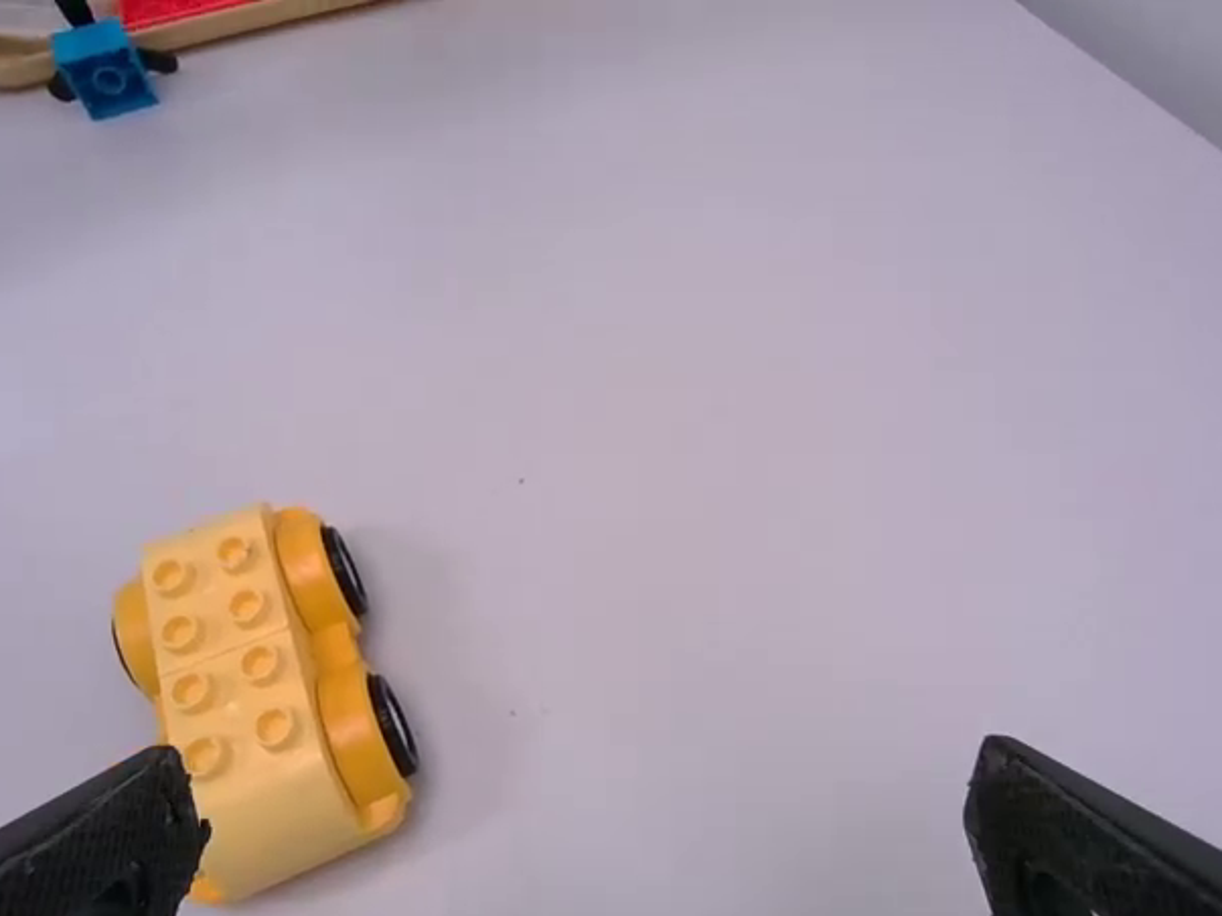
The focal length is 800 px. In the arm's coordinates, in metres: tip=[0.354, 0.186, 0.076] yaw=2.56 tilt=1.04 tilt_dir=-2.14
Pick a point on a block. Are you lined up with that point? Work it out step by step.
Block: at (98, 59)
Spot straight below the gripper: (598, 905)
Offset right in the image: about -0.218 m
Offset up in the image: about 0.340 m
Image right, in the arm's axes = (cos(yaw), sin(yaw)) = (cos(2.56), sin(2.56)) = (-0.836, 0.549)
Image up, in the arm's axes = (-sin(yaw), cos(yaw)) = (-0.549, -0.836)
Move = offset right * image right + offset up * image up = -0.218 * (-0.836, 0.549) + 0.340 * (-0.549, -0.836) = (-0.004, -0.404) m
Target = tip + move = (0.354, 0.186) + (-0.004, -0.404) = (0.350, -0.218) m
Length of the move = sqrt((-0.004)^2 + (-0.404)^2) = 0.404 m
Lined up (within 0.02 m)? 0.404 >= 0.02, so no
